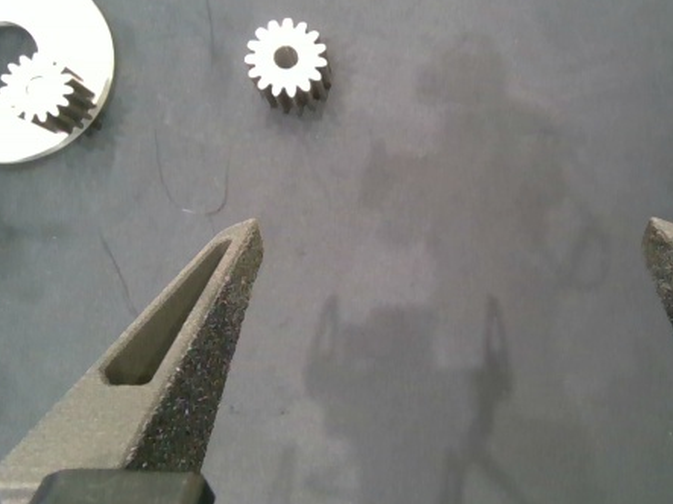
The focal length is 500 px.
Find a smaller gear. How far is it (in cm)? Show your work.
Position in the image: (46, 94)
Edges: (32, 122), (64, 67)
Apparent size = √((64 - 32)² + (122 - 67)²) = 64 px
Real size ≈ 3.8 cm
Depth = focal length · real size / apparent size = 500 · 3.8 / 64 = 29.7 cm
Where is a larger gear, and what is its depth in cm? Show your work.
Position in the image: (289, 73)
Edges: (256, 84), (324, 45)
Apparent size = √((324 - 256)² + (84 - 45)²) = 78 px
Real size ≈ 4.9 cm
Depth = focal length · real size / apparent size = 500 · 4.9 / 78 = 31.4 cm
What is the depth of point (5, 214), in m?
0.32
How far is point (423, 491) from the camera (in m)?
0.32
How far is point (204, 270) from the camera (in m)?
0.10
